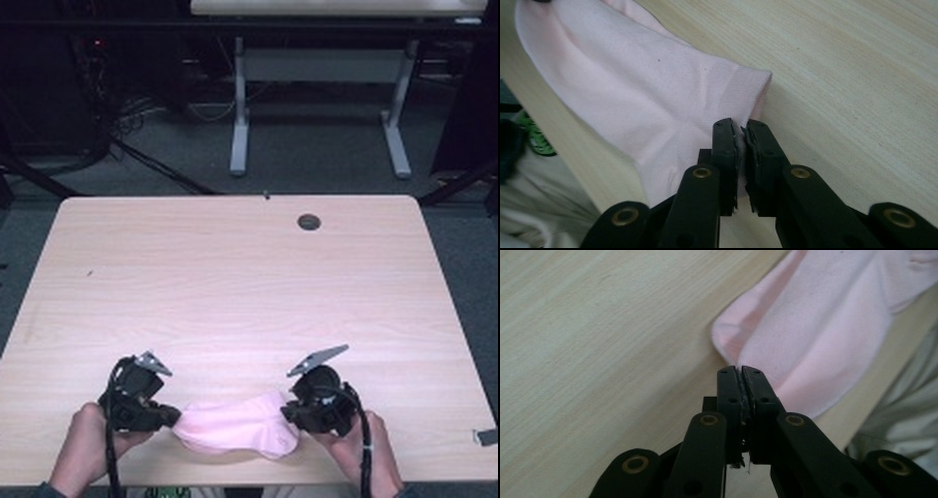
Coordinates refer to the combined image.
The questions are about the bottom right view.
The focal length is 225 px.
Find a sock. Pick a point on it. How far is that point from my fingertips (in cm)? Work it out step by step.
Where the fingertips would meet: at (738, 388), depth ≈ 11.4 cm
Sock: at (821, 328), depth ≈ 12.9 cm
Forward = object depth − fingertip depth = 12.9 − 11.4 = 1.5 cm
Right of the fingertips ≈ 5.0 cm
Down from the fingertips ≈ -3.4 cm
Straight-line distance = √(forward² + right² + down²) = √(1.5² + 5.0² + (-3.4)²) = 6.2 cm
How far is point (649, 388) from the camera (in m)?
0.13
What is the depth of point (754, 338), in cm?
11.7
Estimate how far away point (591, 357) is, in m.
0.12
